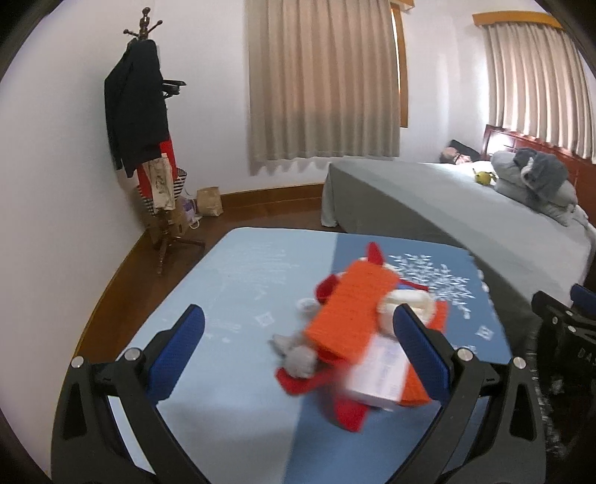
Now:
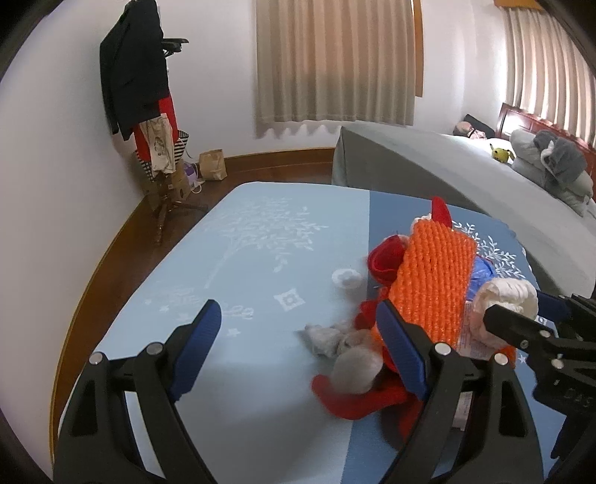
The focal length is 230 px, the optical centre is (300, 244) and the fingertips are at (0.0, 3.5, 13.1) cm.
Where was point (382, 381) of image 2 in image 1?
[319, 369]
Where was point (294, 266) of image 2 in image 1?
[270, 295]
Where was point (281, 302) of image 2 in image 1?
[259, 321]
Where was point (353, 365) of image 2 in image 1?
[297, 358]
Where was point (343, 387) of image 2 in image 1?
[292, 373]
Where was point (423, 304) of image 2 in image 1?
[343, 318]
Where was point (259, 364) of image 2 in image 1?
[241, 361]
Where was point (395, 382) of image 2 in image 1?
[327, 369]
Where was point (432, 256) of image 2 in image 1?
[356, 286]
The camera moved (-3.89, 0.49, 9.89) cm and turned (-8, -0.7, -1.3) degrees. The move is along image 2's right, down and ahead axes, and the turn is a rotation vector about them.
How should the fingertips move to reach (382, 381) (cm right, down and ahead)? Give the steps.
Match in image 1: (319, 369)
Lens distortion: too large to triangulate
Depth ≈ 13.3 cm
Right of the camera ≈ 5.8 cm
Down from the camera ≈ 9.6 cm
Offset = (right, down, depth) - fingertips = (5.8, 9.6, 13.3) - (0.0, 3.5, 13.1) = (5.8, 6.1, 0.2) cm
Between the fingers? no
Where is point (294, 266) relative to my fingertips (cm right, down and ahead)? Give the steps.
Match in image 1: (270, 295)
Lens distortion: too large to triangulate
Depth ≈ 27.6 cm
Right of the camera = (x - centre x) · depth / focal length = (294 - 300) · 27.6 / 230 = -0.7 cm
Down from the camera = (y - centre y) · depth / focal length = (266 - 244) · 27.6 / 230 = 2.6 cm
Offset = (right, down, depth) - fingertips = (-0.7, 2.6, 27.6) - (0.0, 3.5, 13.1) = (-0.7, -0.9, 14.5) cm
Between the fingers? no
